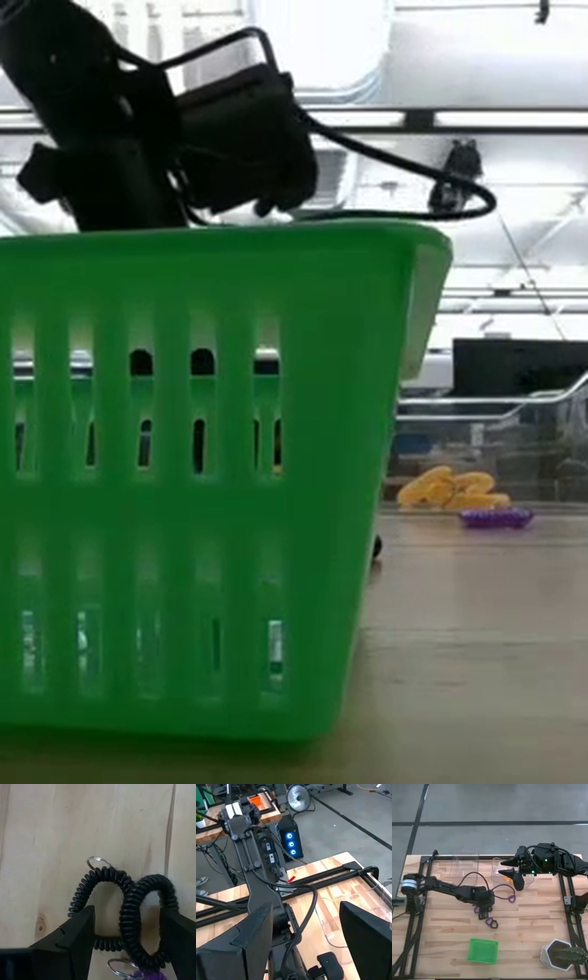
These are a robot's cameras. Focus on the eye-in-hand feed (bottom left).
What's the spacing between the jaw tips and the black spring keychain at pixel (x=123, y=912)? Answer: I'd put it at 0.2 in.
